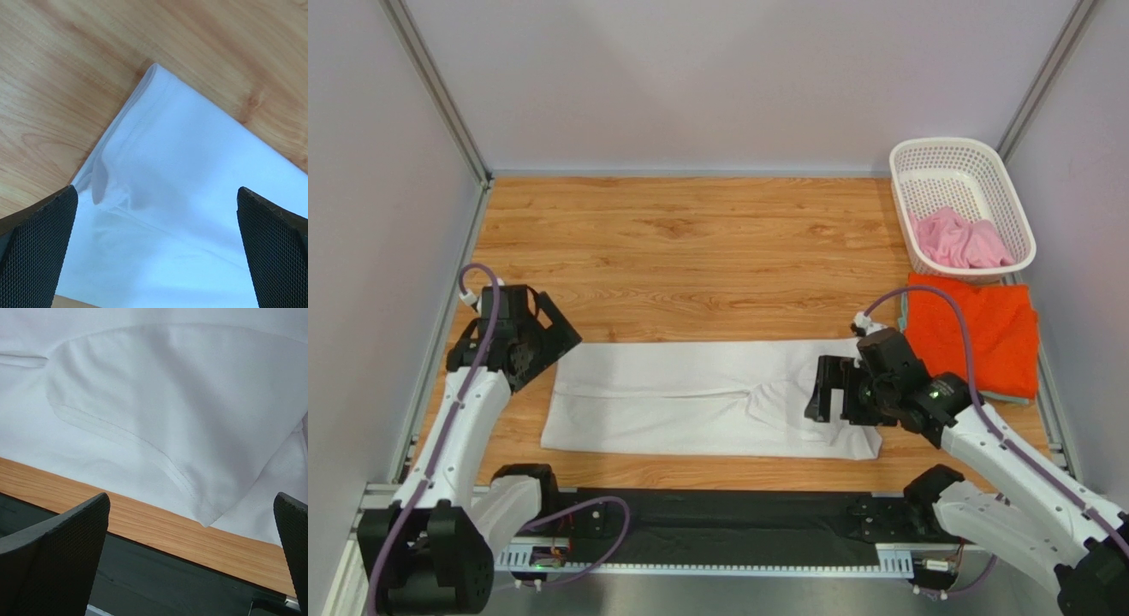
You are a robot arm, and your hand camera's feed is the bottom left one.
how far left-right is the sleeve at pixel 181,404 relative to the hand
In millimetres, please. -> left by 9 mm
Along the approach direction, how far must the gripper still advance to reach the sleeve at pixel 181,404? In millimetres, please. -> 76 mm
